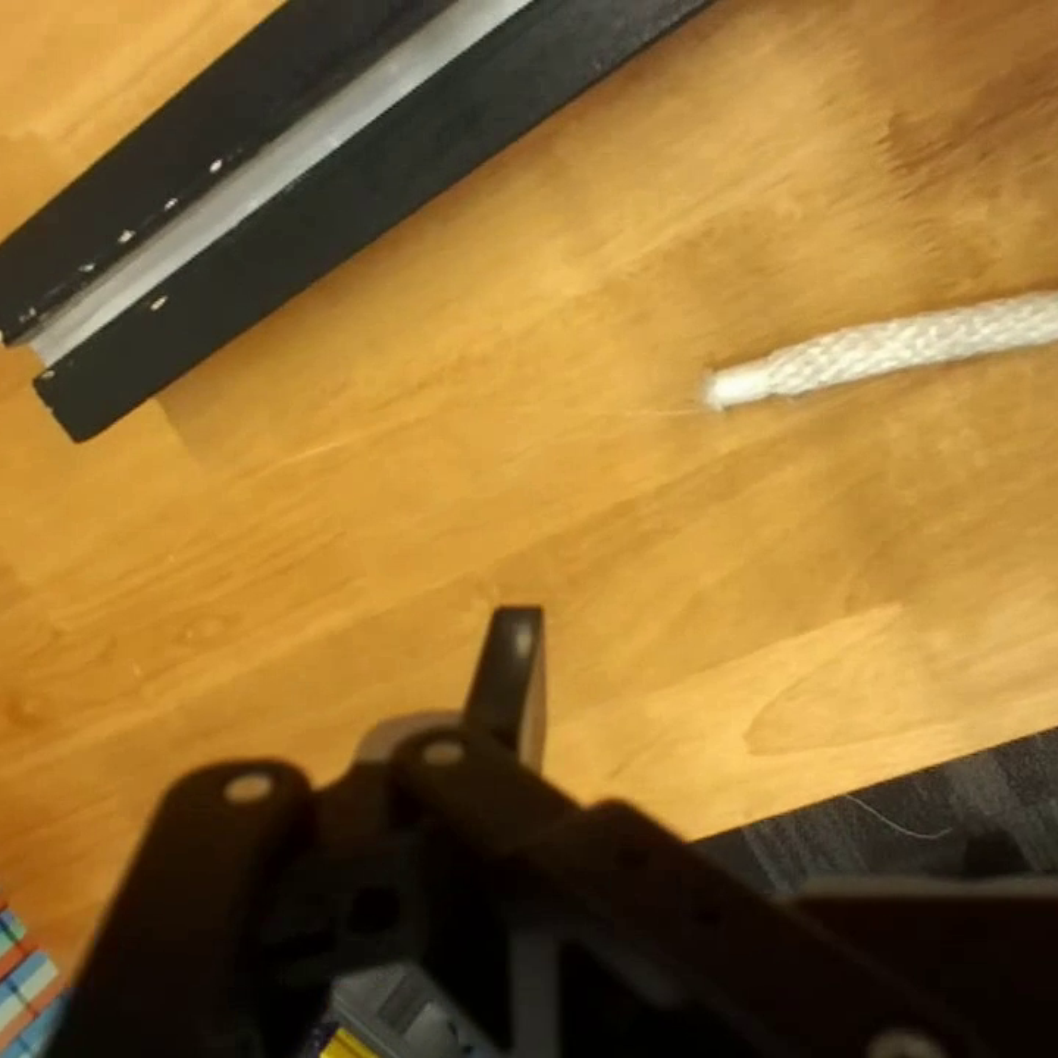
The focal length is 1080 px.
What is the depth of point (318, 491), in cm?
44.2
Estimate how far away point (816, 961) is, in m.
0.076
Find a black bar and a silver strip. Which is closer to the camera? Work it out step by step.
Black bar: at (566, 41), depth: about 30.4 cm
Silver strip: at (200, 232), depth: about 35.4 cm
Compare the depths: 30.4 < 35.4
Closer: black bar
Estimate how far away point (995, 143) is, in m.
0.337
